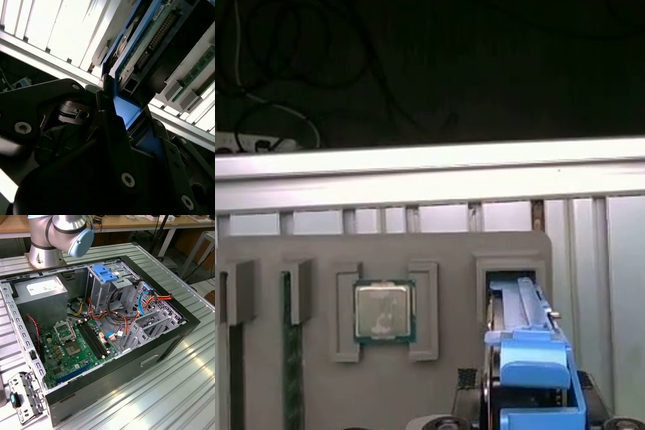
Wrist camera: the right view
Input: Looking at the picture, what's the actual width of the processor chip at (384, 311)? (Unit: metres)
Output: 0.035 metres
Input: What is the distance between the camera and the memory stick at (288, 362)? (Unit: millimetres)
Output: 292 millimetres
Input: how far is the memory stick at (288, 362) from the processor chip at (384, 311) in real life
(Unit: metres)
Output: 0.061 metres
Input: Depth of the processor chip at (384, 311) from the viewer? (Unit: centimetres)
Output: 30.2 centimetres
